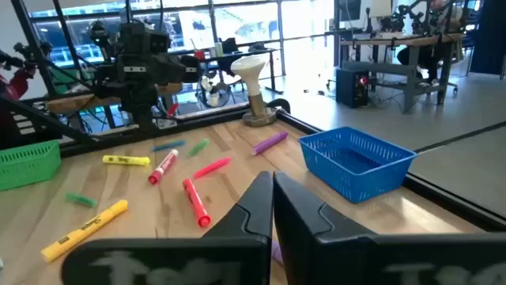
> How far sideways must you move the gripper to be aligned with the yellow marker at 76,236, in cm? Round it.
left: 25
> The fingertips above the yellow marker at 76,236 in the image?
yes
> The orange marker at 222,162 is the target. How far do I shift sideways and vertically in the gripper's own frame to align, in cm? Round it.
left: 7; down: 17
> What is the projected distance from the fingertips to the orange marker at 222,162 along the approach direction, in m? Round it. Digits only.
0.37
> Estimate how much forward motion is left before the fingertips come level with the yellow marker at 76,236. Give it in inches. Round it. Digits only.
7
